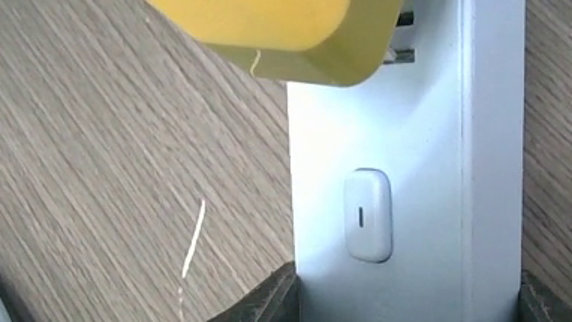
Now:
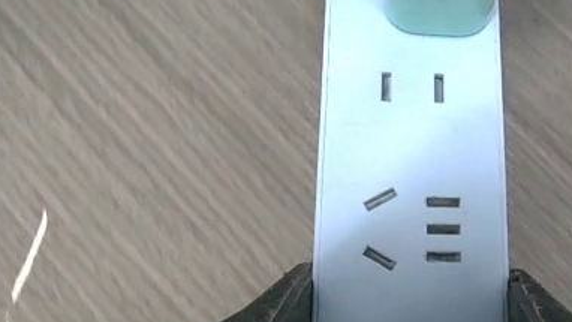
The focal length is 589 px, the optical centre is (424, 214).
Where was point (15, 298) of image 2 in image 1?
[185, 276]
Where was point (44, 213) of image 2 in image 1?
[202, 201]
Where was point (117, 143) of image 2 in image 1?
[257, 134]
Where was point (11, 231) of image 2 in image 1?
[179, 217]
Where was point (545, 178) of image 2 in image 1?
out of view
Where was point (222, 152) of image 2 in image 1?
hidden
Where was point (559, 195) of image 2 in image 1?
out of view
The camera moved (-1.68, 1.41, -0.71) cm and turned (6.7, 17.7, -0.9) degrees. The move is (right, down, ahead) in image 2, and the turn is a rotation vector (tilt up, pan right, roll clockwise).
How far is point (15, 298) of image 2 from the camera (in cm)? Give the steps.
Same point in image 1: (185, 276)
Lens distortion: too large to triangulate
Depth ~ 15.1 cm
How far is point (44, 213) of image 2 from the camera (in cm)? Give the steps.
Same point in image 1: (202, 201)
Lens distortion: small
With the camera's turn undone = (202, 201) rotated by (-6.7, -17.7, 0.9) degrees = (-44, 269)
Parallax in x = -44 - 44 = -88 px
Pixels from centre = -44 - 424 = -468 px
Depth = (focal length * move right - pixels from centre * move ahead) / parallax = (589 * (-1.68) - (-468) * (-0.71)) / (-88) = (-989.52 - 332.28) / (-88) = -1321.8 / (-88) = 15.0 cm
